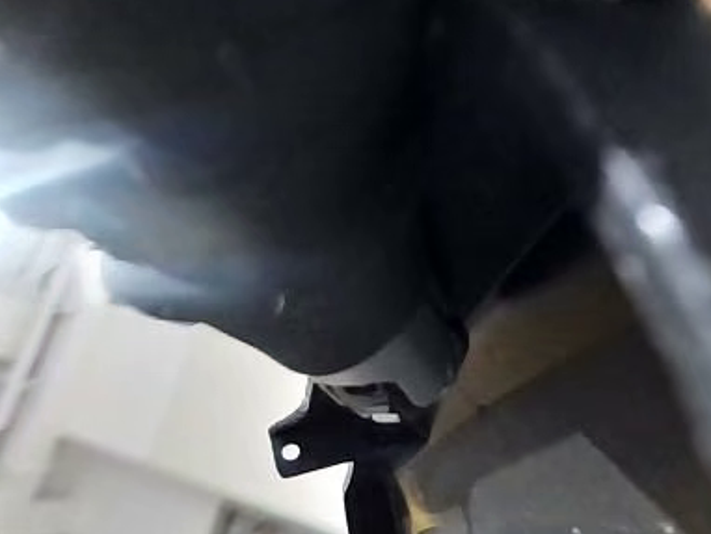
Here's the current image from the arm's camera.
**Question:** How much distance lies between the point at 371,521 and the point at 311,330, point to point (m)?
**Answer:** 0.102

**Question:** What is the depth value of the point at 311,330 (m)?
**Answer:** 0.084

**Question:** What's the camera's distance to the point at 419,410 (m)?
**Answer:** 0.141

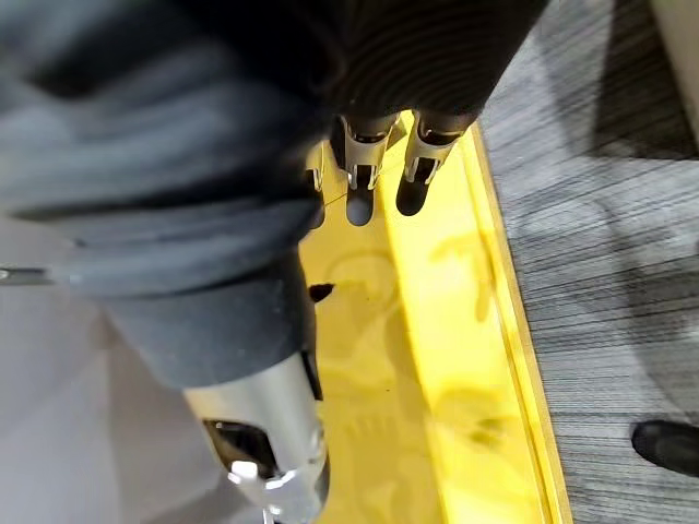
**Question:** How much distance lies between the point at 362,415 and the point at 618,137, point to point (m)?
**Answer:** 0.515

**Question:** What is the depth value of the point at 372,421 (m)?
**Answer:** 0.459

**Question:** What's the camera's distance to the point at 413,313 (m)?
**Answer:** 0.422

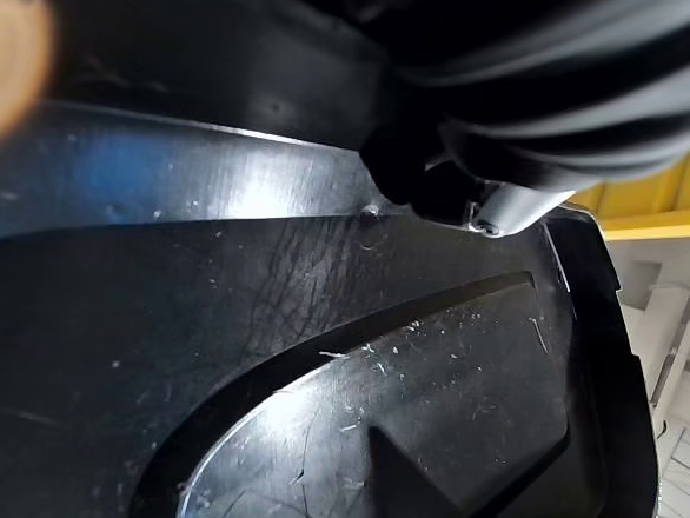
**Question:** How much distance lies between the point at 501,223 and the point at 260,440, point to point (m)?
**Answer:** 0.077

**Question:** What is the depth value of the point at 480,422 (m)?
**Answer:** 0.135

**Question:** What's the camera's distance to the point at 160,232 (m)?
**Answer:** 0.078

